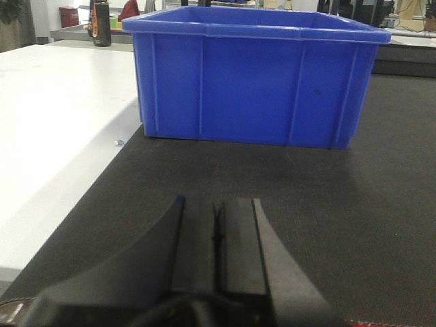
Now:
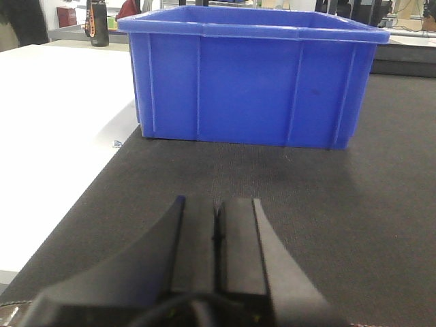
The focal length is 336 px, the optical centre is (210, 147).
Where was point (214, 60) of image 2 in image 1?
[216, 60]
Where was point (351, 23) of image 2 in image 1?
[353, 23]
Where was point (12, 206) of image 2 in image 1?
[17, 204]
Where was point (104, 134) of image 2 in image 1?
[106, 134]
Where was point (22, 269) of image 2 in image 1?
[26, 266]
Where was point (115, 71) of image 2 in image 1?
[117, 71]
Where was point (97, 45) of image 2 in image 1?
[99, 46]
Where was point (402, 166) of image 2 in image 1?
[403, 166]
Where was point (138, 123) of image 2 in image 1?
[141, 122]
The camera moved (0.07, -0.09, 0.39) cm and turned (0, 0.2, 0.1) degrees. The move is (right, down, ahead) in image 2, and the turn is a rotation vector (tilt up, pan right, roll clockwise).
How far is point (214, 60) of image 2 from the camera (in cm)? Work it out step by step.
Match in image 1: (216, 60)
Lens distortion: small
With the camera's turn undone = (216, 60) rotated by (0, -0.2, -0.1) degrees = (215, 60)
Parallax in x = 215 - 214 = 1 px, too small to triangulate
Depth ≈ 45.7 cm
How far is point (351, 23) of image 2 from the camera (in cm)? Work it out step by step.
Match in image 1: (353, 23)
Lens distortion: small
With the camera's turn undone = (353, 23) rotated by (0, -0.2, -0.1) degrees = (351, 23)
Parallax in x = 351 - 351 = 0 px, too small to triangulate
Depth ≈ 52.5 cm
